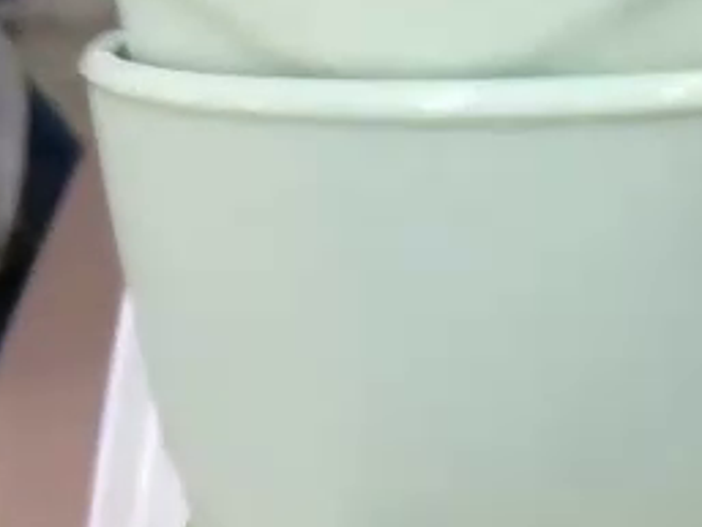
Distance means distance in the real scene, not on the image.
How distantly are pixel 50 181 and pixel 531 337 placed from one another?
716 millimetres

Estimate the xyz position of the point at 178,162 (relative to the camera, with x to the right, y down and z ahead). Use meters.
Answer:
(-0.013, -0.008, 0.075)

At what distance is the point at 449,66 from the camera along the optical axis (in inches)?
2.61

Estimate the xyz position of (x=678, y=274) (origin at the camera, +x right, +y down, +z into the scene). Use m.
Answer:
(0.024, 0.001, 0.070)

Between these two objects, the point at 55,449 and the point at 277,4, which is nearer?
the point at 277,4

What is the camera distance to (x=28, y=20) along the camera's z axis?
2.27 m

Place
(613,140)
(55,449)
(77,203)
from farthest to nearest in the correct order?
(77,203) → (55,449) → (613,140)

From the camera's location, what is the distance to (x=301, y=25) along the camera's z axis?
68 millimetres

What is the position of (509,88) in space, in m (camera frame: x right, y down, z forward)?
(0.010, -0.011, 0.063)

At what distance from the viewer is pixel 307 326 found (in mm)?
75

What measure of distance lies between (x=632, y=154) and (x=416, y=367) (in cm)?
2.2

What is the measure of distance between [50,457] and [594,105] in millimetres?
556

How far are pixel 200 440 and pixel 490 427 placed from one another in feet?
0.10

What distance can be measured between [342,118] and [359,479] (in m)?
0.03

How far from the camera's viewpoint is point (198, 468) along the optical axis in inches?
3.68

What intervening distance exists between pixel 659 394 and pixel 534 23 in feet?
0.10

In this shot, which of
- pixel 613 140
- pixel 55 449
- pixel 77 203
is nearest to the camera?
pixel 613 140

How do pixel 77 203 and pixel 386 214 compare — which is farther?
pixel 77 203

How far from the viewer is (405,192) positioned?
6.8cm

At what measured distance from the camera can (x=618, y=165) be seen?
65mm

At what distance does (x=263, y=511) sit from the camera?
88mm

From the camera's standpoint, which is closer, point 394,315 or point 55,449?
point 394,315

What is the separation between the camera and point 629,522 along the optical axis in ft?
0.26
